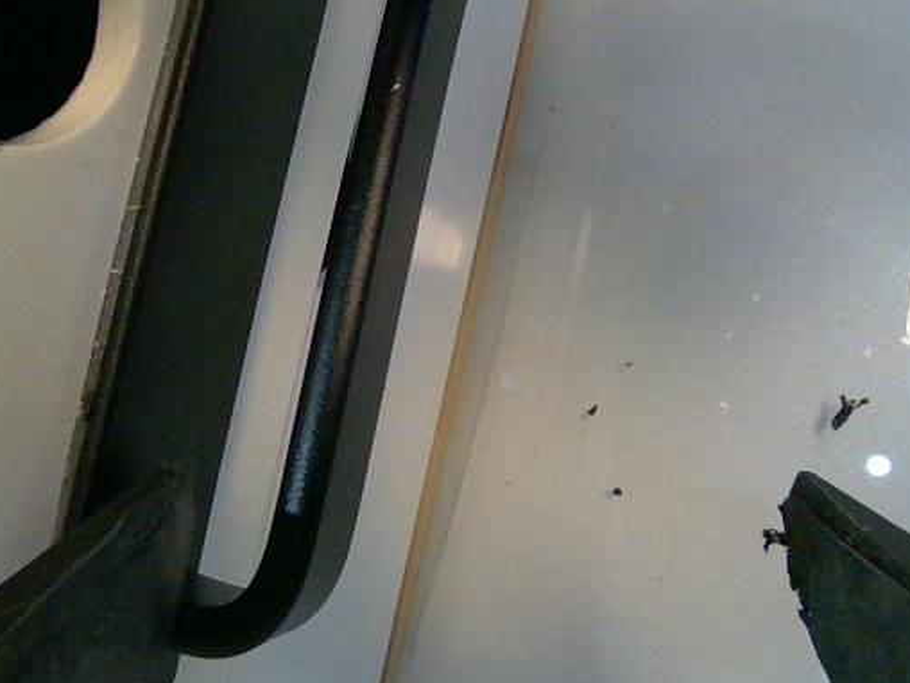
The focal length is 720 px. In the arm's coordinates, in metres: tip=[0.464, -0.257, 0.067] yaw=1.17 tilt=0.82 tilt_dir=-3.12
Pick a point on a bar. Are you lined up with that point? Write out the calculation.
Bar: at (357, 259)
Spot straight below the gripper: (621, 491)
Gap right in the picture ≈ -0.010 m
Gap up in the picture ≈ 0.029 m
Picture right, in the arm's axes = (cos(yaw), sin(yaw)) = (cos(1.17), sin(1.17)) = (0.390, 0.921)
Picture up, in the arm's axes = (-sin(yaw), cos(yaw)) = (-0.921, 0.390)
Move = gap right · picture right + gap up · picture up = -0.010 · (0.390, 0.921) + 0.029 · (-0.921, 0.390) = (-0.031, 0.002) m
Target = tip + move = (0.464, -0.257) + (-0.031, 0.002) = (0.433, -0.255) m
Distance to move = √((-0.031)² + 0.002²) = 0.031 m
Lined up (within 0.02 m)? 0.031 ≥ 0.02, so no
